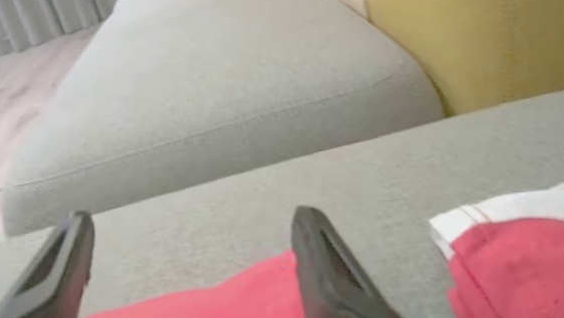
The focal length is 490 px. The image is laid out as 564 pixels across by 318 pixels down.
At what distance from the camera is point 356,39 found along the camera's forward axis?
0.666 metres

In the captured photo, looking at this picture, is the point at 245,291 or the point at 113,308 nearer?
the point at 245,291

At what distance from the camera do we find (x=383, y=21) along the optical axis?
0.775m

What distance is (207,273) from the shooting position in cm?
27.0

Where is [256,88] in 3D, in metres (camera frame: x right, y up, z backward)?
(-0.031, 0.083, -0.594)

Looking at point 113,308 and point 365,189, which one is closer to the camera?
point 113,308

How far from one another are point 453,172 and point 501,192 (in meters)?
0.036

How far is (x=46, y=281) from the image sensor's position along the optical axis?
0.081m

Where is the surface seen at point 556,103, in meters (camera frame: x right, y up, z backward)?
(0.194, 0.039, -0.397)

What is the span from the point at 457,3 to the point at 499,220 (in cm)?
40.7

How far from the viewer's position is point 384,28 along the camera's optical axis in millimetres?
783

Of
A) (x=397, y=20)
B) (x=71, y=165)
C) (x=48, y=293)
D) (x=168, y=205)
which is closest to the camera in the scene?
(x=48, y=293)

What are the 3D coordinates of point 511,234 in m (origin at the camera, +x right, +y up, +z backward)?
(0.080, -0.027, -0.192)

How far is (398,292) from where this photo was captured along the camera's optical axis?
0.234m

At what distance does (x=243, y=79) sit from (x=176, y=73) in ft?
0.367

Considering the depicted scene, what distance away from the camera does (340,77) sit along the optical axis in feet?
1.943

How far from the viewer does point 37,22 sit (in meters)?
3.516

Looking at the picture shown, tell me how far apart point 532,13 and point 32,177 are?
0.555 metres

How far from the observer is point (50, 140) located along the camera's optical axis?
0.609 meters

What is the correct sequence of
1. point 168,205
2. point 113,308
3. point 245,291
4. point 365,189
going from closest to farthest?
point 245,291 → point 113,308 → point 365,189 → point 168,205

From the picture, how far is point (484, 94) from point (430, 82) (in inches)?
2.76

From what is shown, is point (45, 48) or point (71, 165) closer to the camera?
point (71, 165)

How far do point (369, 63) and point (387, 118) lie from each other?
72 mm
